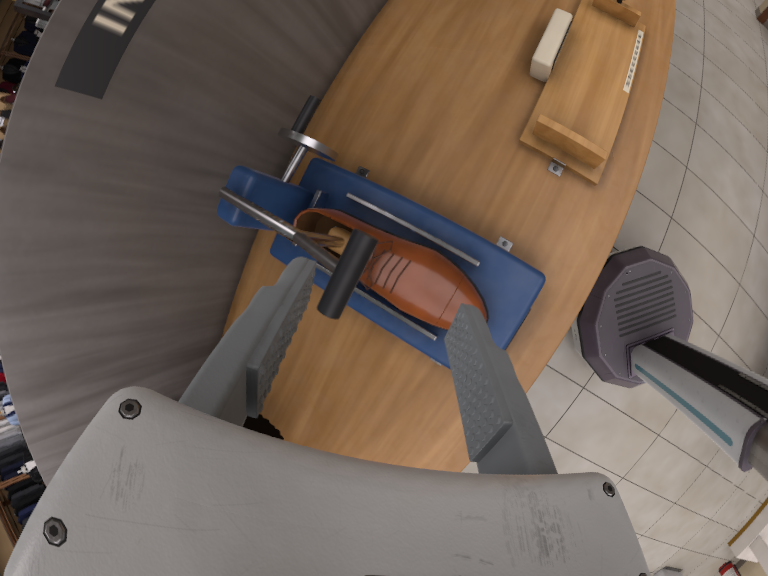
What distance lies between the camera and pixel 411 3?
47.0cm

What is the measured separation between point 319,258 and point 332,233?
137mm

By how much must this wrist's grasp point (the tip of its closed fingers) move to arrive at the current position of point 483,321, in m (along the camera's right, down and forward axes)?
(0.042, 0.011, -0.019)

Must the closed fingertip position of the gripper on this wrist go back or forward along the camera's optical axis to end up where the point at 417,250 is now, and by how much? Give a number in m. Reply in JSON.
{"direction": "forward", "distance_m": 0.258}

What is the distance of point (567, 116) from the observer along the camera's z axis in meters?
0.40

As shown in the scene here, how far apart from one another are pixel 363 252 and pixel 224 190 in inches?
8.78

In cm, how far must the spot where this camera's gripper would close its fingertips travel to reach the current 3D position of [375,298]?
32.4

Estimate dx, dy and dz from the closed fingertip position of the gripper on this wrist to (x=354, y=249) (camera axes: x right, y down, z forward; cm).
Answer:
(-2.5, -3.6, 11.0)

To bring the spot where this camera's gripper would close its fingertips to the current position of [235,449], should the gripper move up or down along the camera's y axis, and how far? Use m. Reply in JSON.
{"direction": "down", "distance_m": 0.020}

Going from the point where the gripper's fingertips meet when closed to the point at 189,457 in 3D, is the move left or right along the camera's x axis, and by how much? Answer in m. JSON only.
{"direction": "left", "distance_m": 0.028}

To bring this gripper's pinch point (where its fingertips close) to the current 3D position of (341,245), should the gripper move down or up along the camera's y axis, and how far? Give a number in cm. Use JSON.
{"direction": "up", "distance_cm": 6.0}

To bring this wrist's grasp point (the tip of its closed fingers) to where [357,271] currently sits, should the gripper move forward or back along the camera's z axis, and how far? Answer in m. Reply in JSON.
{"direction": "forward", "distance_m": 0.117}

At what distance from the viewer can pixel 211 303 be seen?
59.5cm

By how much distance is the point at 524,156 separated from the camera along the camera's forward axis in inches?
17.55

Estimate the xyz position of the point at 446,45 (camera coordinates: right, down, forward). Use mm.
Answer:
(121, -471, 462)

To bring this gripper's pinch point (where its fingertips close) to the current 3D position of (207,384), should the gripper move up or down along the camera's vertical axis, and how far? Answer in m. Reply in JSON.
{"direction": "down", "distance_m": 0.018}

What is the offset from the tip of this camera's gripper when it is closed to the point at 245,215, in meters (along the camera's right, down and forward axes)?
(-0.187, -0.101, 0.233)

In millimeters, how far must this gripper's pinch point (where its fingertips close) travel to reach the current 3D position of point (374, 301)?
322

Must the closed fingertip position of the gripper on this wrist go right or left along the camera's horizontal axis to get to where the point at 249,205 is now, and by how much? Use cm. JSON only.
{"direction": "left", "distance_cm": 15.8}
